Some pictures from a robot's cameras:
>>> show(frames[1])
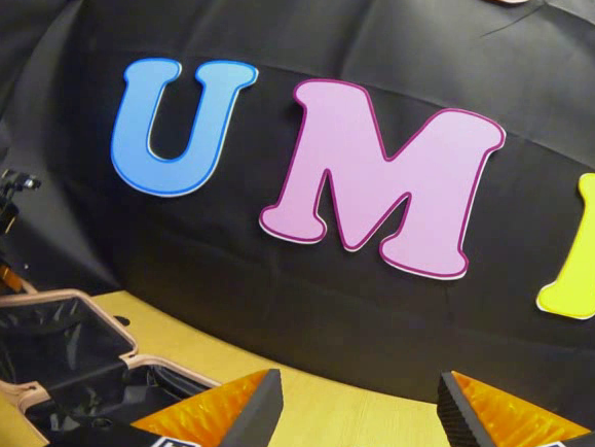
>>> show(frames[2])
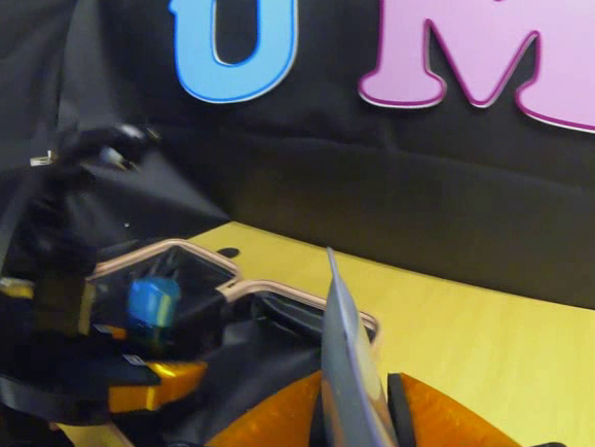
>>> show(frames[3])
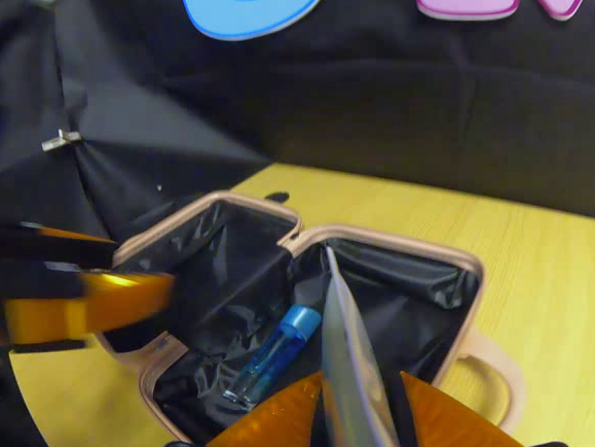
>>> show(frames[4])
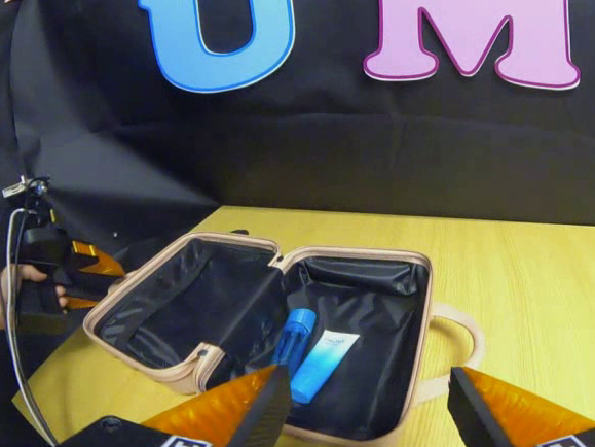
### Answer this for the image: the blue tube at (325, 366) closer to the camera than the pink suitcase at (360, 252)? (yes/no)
Yes.

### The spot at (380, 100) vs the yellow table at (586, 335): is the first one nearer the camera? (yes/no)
No.

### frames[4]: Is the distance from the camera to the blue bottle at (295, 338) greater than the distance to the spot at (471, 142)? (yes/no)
No.

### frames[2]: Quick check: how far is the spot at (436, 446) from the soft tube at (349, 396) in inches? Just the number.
1.5

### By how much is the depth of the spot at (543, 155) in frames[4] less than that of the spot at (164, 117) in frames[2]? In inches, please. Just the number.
7.7

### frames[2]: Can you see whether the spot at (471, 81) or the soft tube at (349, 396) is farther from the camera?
spot at (471, 81)

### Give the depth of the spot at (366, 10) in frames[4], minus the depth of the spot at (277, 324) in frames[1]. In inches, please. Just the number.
-8.6

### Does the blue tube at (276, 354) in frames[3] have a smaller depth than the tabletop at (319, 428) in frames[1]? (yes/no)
Yes.

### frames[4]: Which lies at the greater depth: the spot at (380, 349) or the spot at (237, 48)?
spot at (237, 48)

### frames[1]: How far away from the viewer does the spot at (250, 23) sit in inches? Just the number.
21.2

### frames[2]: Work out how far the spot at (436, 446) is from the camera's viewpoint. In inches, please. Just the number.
2.7

